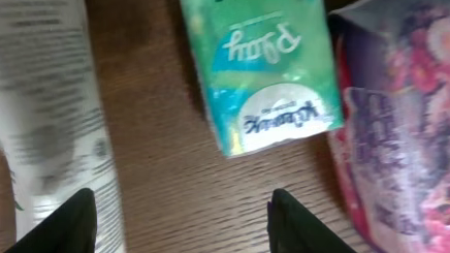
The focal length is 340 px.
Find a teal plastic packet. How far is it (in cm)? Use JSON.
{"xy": [254, 6], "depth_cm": 12.7}
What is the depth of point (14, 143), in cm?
10.8
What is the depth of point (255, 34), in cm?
12.7
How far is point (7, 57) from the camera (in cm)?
10.6
